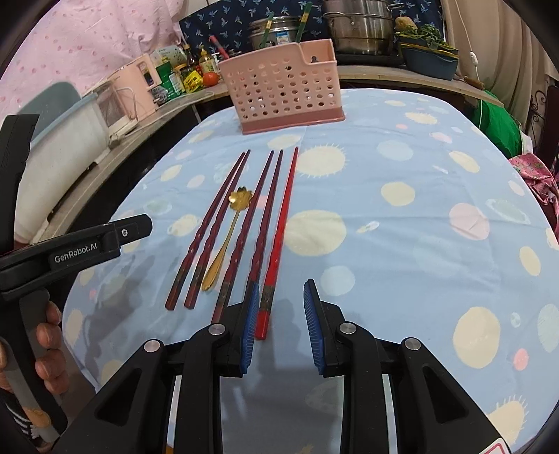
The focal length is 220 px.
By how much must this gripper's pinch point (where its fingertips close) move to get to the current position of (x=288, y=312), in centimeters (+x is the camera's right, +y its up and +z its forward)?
(0.4, -1.7, 1.4)

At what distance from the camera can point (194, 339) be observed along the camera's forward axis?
70 mm

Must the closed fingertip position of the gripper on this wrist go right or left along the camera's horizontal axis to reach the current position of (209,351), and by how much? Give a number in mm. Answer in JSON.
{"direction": "left", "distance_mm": 26}

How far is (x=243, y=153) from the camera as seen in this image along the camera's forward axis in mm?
303

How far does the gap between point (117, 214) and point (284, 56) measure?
0.380 m

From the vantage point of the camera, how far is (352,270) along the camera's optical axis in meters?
0.152

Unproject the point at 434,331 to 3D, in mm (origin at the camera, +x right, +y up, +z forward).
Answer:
(101, -63, 105)

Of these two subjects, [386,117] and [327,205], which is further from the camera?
[386,117]

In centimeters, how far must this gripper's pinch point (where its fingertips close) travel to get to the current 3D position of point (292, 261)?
4.4

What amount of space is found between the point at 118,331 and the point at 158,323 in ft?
0.199

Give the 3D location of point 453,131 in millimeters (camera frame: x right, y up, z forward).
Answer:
(289, 174, 244)

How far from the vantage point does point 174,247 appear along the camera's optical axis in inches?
8.37

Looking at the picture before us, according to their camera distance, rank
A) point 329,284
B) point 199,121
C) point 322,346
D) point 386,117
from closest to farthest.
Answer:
point 322,346 < point 329,284 < point 386,117 < point 199,121

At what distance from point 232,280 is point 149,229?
8.2cm

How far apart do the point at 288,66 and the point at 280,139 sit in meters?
0.123

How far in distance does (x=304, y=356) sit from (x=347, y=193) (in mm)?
152

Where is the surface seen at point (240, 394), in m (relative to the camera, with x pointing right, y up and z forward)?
(-0.027, -0.104, 0.111)

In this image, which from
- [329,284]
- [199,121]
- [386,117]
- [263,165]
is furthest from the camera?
[199,121]

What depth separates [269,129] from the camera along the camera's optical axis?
34.1cm

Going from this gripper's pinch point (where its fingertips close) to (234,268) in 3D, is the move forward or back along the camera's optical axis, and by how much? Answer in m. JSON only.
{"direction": "forward", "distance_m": 0.047}

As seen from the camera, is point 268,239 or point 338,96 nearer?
point 268,239

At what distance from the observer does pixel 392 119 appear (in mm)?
288

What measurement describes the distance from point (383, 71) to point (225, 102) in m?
0.568

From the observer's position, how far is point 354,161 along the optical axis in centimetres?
23.2

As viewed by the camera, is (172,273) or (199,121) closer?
(172,273)

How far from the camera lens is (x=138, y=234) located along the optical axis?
0.143 m

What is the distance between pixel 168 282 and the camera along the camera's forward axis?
0.605 ft
